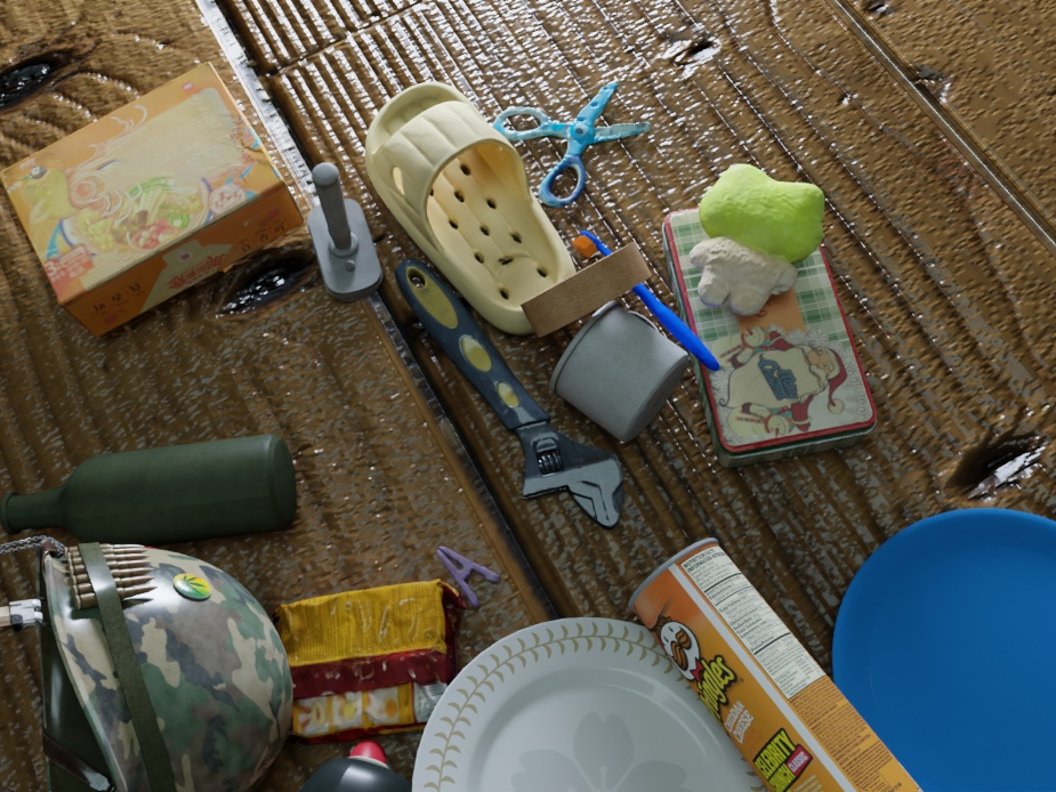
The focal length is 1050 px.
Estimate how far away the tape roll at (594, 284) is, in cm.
75.7
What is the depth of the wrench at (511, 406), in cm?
79.9
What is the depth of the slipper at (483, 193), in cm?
83.9
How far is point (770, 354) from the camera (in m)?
0.762
